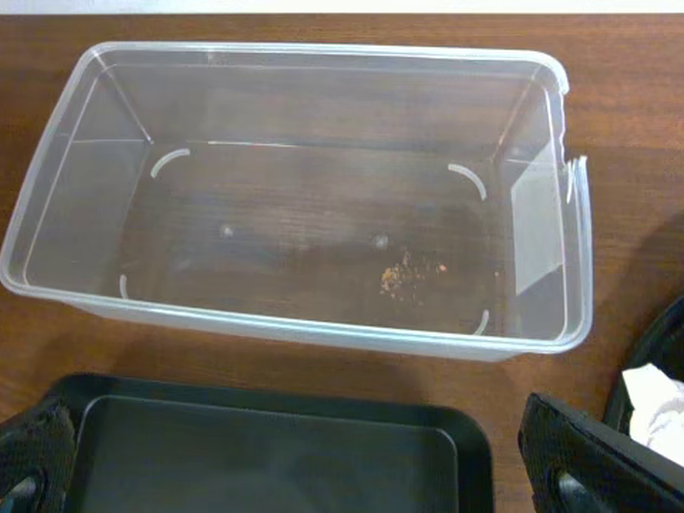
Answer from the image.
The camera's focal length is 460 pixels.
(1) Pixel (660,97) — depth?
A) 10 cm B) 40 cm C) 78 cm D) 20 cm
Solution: B
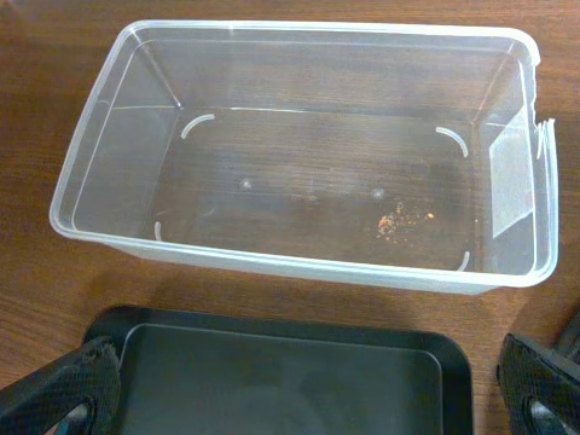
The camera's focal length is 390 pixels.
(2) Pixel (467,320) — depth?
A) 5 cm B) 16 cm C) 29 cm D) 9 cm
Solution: C
